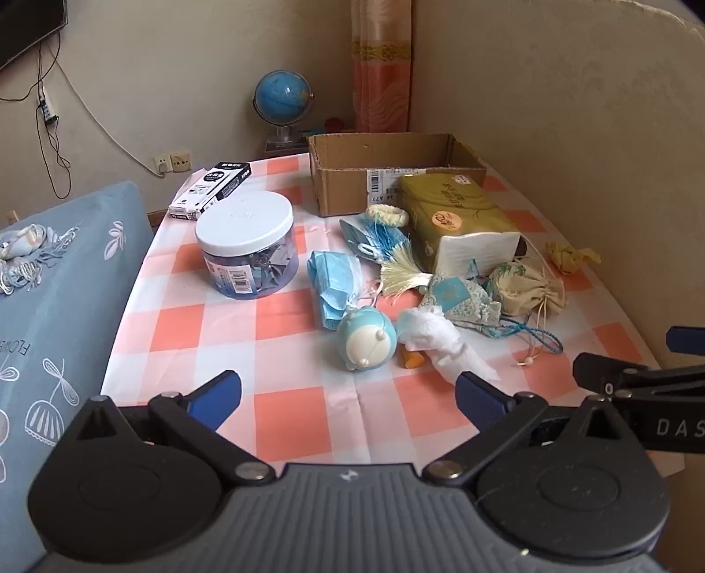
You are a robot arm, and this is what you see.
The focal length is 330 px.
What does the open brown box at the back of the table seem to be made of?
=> It seems to be made of cardboard.
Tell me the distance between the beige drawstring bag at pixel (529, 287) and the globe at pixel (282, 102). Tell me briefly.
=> Around 40.7 inches.
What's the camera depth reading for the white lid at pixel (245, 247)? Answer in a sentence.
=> That's 10.7 inches.
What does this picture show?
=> A robot gripper faces a table with a checkered cloth, holding a lidded tub, a box, a tissue pack and various small items in a room.
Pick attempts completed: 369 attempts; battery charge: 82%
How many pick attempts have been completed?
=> 369 pick attempts have been completed.
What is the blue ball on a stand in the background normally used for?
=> Showing the world's geography
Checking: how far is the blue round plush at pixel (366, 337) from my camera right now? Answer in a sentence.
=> I'd say 9.0 inches.
